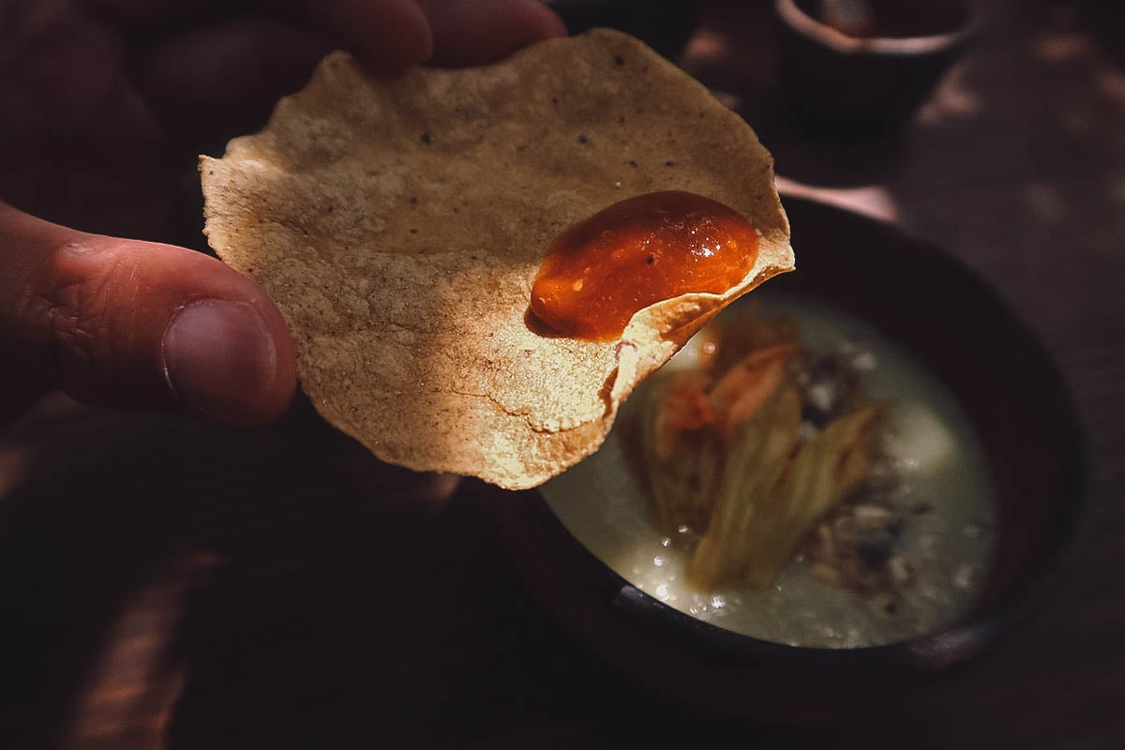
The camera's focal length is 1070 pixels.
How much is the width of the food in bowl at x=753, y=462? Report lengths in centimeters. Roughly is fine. Close to 10 cm.
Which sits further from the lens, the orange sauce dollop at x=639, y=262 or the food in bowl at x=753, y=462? Looks like the food in bowl.
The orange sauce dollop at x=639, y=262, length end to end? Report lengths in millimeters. It's 41 mm long.
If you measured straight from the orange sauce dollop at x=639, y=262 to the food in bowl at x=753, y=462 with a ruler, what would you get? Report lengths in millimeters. About 72 mm.
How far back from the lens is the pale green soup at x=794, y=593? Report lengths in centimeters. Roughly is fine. That's 23 cm.
